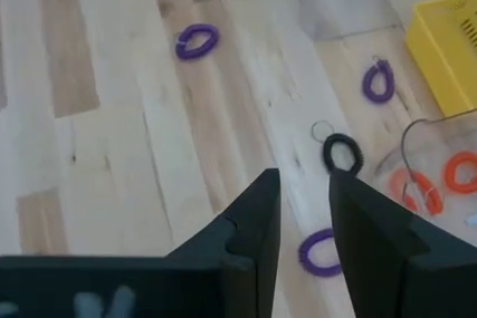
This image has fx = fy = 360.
> Not the length, the width: how wide is the purple keychain near (185, 54)? Roughly is fine. Answer in a sentence.
The purple keychain near (185, 54) has a width of 47 mm.
> Could you estimate how far the purple keychain near (185, 54) is from the camera? Roughly is fine. Answer in a sentence.
The purple keychain near (185, 54) sits 427 mm from the camera.
